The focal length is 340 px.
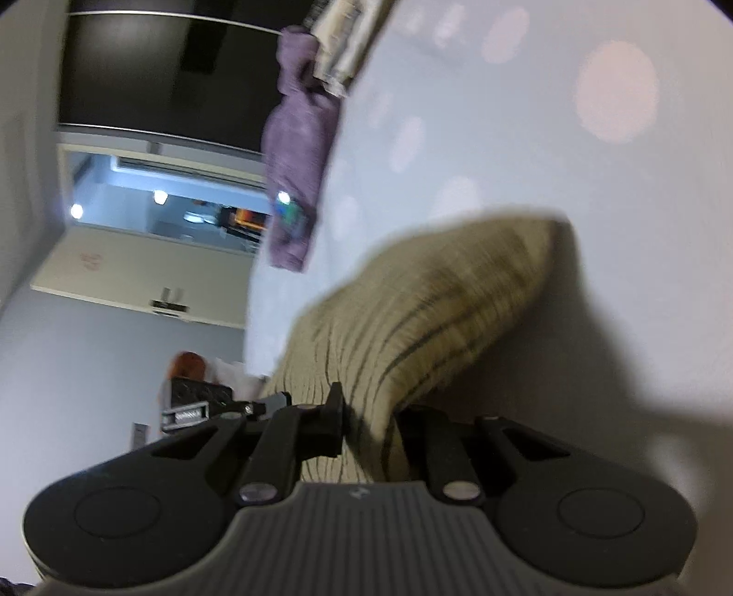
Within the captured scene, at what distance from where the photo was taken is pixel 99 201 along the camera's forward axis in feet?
9.28

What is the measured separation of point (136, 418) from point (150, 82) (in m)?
2.05

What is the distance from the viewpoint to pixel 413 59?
1.162 ft

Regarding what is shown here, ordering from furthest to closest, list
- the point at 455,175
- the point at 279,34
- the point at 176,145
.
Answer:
the point at 176,145 > the point at 279,34 > the point at 455,175

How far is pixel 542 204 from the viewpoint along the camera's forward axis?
6.65 inches

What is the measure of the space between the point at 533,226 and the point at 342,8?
2.127 ft

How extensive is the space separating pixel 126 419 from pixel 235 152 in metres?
1.82

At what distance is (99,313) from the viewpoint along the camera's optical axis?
72.57 inches

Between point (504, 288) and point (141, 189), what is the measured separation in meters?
4.33

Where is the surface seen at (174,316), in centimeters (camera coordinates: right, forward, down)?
(-126.2, 204.1, 11.6)

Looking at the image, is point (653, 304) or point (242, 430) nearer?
point (242, 430)

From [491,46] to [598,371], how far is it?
0.26 metres

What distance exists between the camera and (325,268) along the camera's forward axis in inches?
20.95

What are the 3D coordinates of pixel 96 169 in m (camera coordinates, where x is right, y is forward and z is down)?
(-2.850, 2.662, -1.388)

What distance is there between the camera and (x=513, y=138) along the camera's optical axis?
193 millimetres

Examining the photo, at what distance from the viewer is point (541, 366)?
15.6cm

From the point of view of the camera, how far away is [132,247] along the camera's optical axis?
7.459ft

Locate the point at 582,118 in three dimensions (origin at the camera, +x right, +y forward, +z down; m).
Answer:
(0.118, 0.143, -0.098)

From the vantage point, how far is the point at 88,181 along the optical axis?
2.56m

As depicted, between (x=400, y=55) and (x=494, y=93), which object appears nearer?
(x=494, y=93)

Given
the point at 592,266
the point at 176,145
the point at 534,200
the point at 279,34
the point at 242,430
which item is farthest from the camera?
the point at 176,145

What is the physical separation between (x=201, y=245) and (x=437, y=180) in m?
2.75
